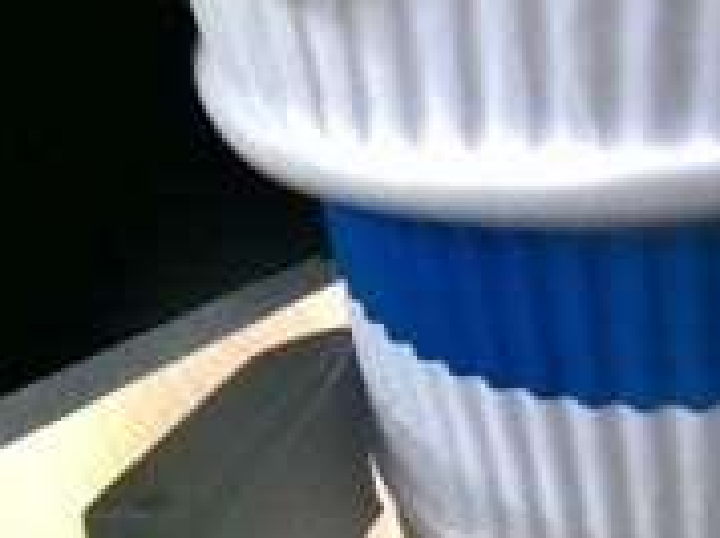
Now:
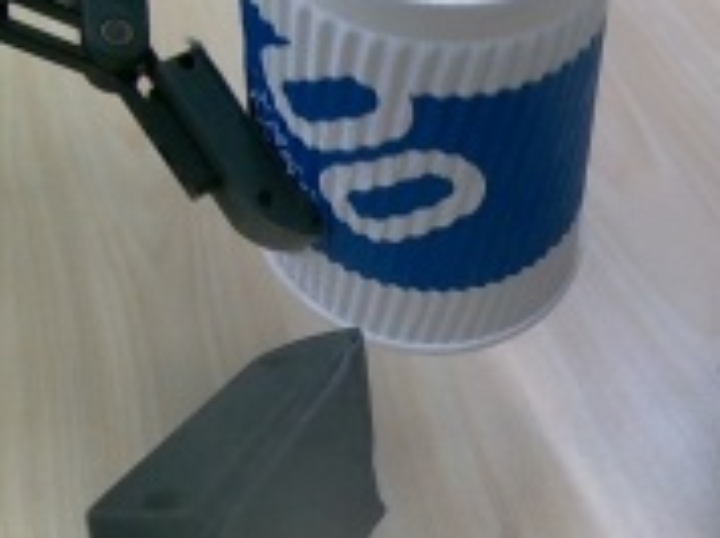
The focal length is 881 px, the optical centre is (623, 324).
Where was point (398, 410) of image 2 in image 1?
out of view
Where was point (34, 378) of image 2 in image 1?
out of view
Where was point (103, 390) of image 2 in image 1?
out of view
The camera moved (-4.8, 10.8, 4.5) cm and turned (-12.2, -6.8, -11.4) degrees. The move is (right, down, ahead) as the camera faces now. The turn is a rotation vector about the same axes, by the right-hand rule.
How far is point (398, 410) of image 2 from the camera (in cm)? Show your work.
In image 1: out of view, so can't triangulate
Estimated depth ~ 28.1 cm
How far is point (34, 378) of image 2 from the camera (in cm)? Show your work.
In image 1: out of view, so can't triangulate
Estimated depth ~ 29.8 cm
